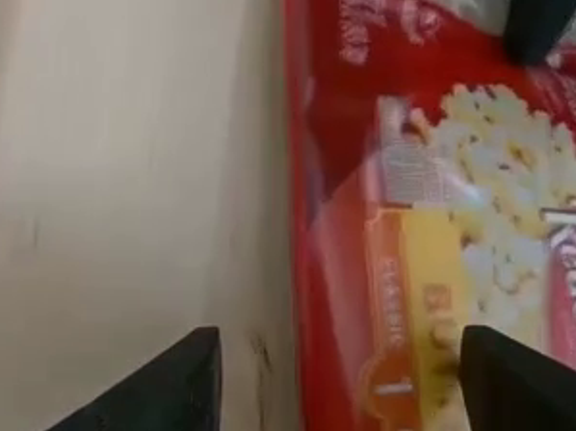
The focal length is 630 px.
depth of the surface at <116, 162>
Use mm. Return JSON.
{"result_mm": 115}
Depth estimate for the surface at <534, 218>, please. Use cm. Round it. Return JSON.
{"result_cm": 13}
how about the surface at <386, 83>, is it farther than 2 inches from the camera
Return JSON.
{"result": true}
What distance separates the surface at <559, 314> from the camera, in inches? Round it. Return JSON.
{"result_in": 5}
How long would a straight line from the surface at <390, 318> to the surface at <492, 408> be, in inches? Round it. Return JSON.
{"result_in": 1}
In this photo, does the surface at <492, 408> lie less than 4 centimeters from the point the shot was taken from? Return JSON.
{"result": false}
